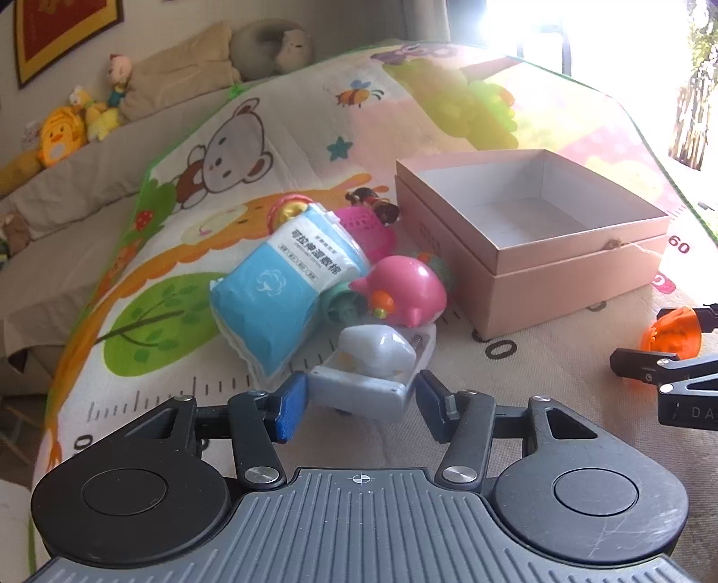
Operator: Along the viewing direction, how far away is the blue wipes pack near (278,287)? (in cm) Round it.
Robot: 20 cm
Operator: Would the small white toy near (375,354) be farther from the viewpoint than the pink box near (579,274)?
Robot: No
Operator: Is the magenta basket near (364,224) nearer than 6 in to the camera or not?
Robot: No
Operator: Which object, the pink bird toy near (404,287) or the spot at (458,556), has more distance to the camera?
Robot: The pink bird toy near (404,287)
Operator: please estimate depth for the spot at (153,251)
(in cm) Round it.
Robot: 41 cm
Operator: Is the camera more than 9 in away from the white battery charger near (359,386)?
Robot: No
